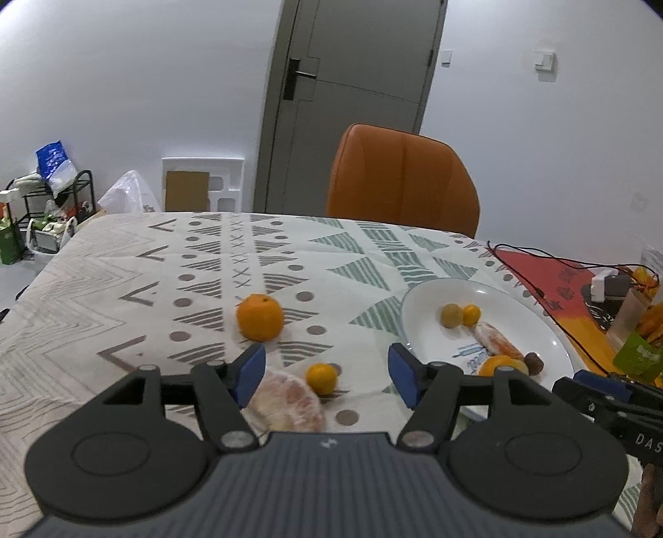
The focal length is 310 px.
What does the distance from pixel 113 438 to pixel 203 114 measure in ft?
5.479

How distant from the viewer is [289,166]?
1606mm

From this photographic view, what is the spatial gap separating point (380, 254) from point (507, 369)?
347mm

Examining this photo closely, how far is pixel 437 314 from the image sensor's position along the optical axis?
0.319 m

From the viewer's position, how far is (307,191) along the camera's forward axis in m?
1.702

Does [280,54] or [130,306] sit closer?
[130,306]

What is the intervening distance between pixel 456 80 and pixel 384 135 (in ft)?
3.092

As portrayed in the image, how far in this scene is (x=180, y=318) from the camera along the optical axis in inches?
10.27

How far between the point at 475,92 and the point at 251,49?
1.109 metres

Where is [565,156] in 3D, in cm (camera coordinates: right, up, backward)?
(78.9, 40.0, -73.9)

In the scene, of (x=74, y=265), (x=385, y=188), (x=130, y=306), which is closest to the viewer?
(x=130, y=306)

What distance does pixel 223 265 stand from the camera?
34.7 cm

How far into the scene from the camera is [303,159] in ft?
5.249

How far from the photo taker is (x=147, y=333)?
0.235 metres

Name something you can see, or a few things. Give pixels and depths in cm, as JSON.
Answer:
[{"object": "bigger orange", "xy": [260, 317], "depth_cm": 25.4}, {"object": "small orange", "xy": [321, 378], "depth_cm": 22.3}]

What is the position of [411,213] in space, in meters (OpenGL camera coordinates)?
(0.233, 0.178, -0.836)

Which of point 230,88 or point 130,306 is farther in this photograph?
point 230,88

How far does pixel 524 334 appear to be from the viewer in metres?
0.307
